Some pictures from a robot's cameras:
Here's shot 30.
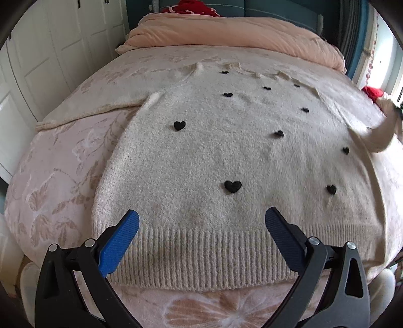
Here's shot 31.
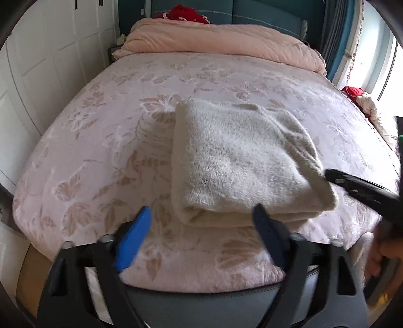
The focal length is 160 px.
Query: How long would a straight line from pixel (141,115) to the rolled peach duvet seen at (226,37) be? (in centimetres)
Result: 84.7 centimetres.
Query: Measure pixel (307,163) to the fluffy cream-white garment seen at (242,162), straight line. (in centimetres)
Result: 12.0 centimetres.
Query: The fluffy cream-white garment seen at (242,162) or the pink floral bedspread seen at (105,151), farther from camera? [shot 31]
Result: The pink floral bedspread.
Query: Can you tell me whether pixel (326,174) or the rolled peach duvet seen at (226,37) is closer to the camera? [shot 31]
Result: Pixel (326,174).
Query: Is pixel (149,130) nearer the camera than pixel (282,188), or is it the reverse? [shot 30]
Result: Pixel (282,188).
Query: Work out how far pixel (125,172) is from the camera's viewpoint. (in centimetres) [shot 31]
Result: 24.5 centimetres.
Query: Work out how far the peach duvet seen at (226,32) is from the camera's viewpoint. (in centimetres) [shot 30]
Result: 64.3 centimetres.
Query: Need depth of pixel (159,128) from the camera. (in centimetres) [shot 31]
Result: 31.5 centimetres.
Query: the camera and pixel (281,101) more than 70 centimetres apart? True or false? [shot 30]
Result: False.
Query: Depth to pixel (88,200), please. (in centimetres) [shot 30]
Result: 17.0 centimetres.
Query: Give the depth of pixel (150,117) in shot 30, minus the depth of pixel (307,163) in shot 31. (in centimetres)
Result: 6.1 centimetres.
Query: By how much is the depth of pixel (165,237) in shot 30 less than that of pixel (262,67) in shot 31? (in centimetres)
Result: 53.4 centimetres.
